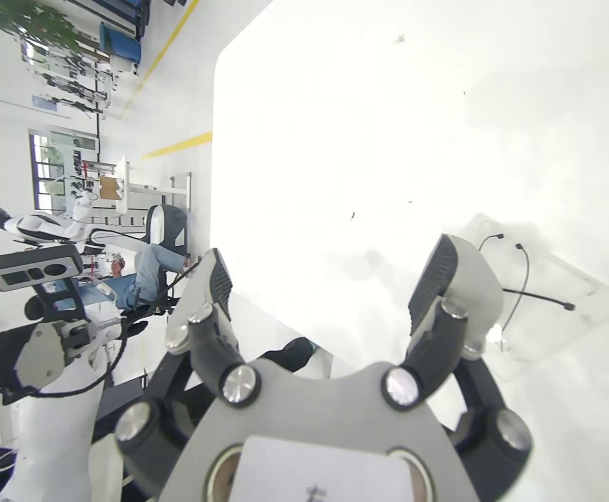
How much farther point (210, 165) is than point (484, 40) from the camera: 2025 mm.
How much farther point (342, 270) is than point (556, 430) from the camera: 138 mm.
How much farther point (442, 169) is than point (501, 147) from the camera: 30 mm.
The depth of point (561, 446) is 161 mm.
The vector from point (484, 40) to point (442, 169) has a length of 114 mm.
